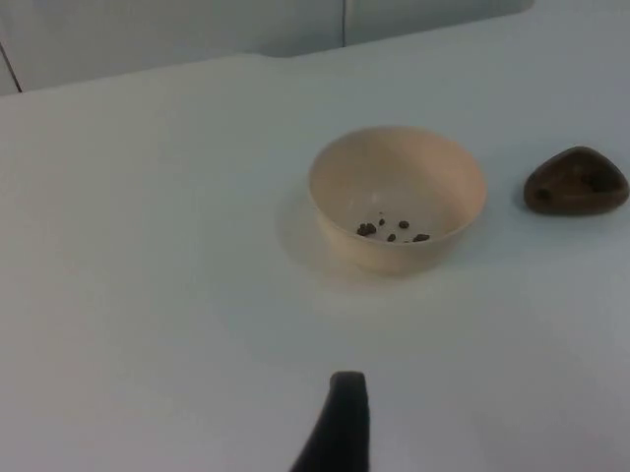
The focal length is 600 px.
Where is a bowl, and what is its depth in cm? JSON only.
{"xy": [406, 181], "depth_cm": 55.8}
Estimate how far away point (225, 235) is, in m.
0.54
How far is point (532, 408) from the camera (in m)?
0.43
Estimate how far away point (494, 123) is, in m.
0.66
